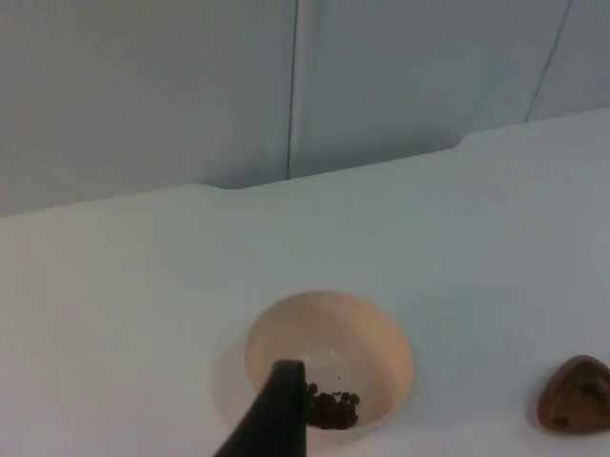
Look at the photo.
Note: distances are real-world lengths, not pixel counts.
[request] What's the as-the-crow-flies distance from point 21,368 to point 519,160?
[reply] 690 mm
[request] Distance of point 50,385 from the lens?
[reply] 531 mm
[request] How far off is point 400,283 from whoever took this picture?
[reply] 656 mm
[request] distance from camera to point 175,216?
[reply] 710 mm
